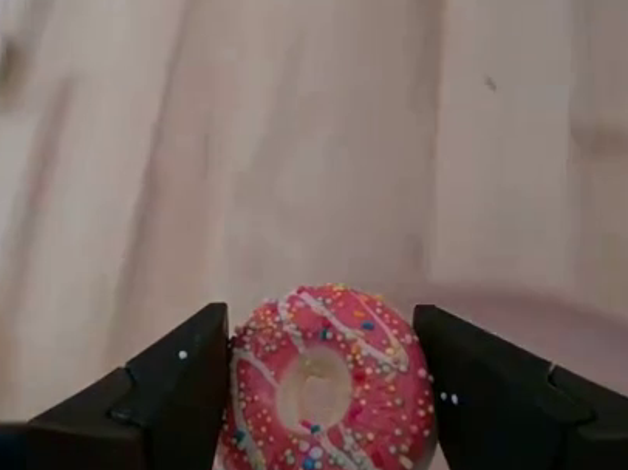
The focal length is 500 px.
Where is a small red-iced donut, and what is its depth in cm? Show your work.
Location: (327, 439)
Endpoints: (229, 400), (430, 400)
Apparent size = 430 - 229 = 201 px
Real size ≈ 3.6 cm
Distance from the camera = focal length × real size / apparent size = 500 × 3.6 / 201 = 9.0 cm
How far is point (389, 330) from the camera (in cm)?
9.4
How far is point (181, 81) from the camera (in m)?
0.247
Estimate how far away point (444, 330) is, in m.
0.091
